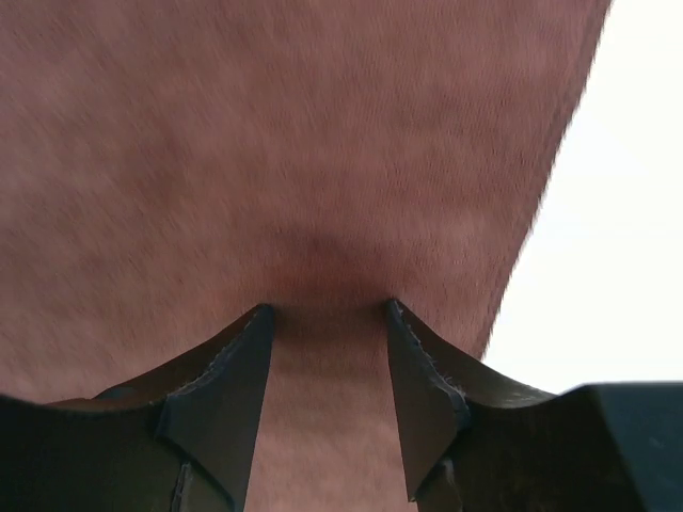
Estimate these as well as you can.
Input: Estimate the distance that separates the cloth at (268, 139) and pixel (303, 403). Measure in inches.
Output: 4.1 inches
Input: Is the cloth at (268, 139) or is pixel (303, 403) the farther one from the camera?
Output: pixel (303, 403)
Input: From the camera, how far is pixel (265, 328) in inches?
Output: 5.3 inches
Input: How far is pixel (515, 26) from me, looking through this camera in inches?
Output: 4.9 inches
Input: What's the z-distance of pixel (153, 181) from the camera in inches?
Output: 5.4 inches
